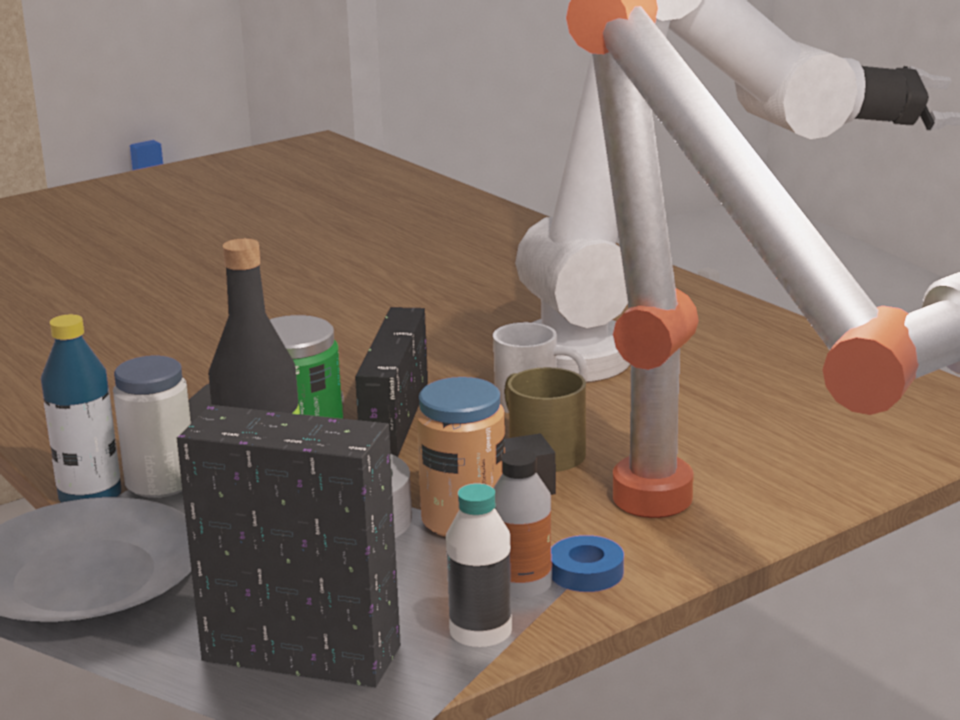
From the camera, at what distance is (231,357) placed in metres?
1.379

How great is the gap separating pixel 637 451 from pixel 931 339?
430mm

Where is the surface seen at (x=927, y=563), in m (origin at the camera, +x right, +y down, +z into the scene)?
(0.882, 0.401, 3.189)

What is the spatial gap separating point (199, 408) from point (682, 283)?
0.675m

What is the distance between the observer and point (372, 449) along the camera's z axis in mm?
1228

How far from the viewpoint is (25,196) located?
2512 mm

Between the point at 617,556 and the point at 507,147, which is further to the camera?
the point at 507,147

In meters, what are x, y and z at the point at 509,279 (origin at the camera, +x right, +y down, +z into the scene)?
(0.039, -0.106, 2.123)

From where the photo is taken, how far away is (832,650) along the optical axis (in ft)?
9.586

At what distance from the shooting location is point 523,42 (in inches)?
186.27

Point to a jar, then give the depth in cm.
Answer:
(457,444), 145.7 cm

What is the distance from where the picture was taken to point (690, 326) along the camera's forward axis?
1485mm

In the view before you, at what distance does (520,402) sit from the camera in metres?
1.601

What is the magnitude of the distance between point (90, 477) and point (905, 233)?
3591 millimetres

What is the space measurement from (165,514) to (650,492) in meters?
0.455

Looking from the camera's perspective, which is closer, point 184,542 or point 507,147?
point 184,542

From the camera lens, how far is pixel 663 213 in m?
1.444

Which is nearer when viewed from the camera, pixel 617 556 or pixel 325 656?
pixel 325 656
